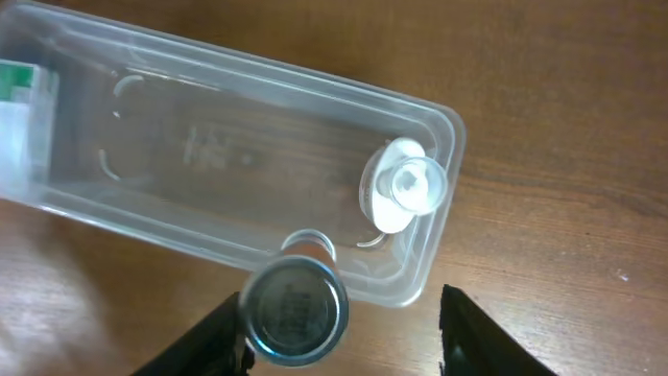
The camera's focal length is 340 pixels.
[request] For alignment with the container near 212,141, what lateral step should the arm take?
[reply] 0.114 metres left
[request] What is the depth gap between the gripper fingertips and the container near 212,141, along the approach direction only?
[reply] 0.237 metres
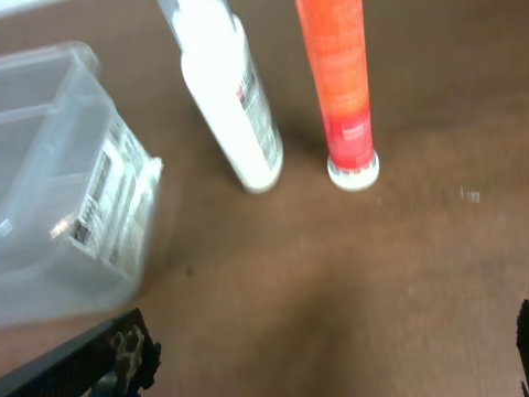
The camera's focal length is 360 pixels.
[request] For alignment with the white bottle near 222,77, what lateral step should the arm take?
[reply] 0.048 metres left
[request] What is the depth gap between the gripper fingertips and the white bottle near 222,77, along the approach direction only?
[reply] 0.112 metres
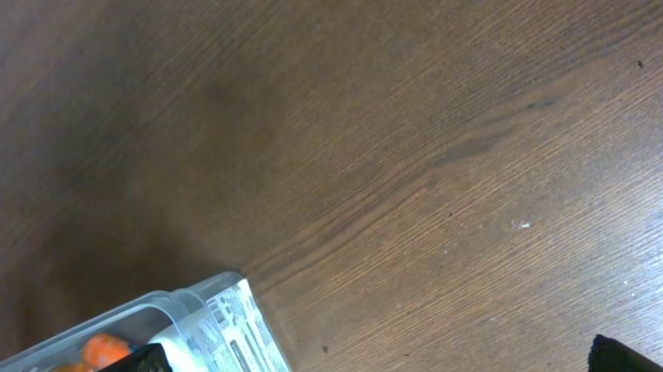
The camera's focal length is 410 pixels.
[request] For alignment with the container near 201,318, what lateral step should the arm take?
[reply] 0.107 metres left
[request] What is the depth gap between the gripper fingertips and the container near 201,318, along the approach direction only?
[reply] 0.141 metres
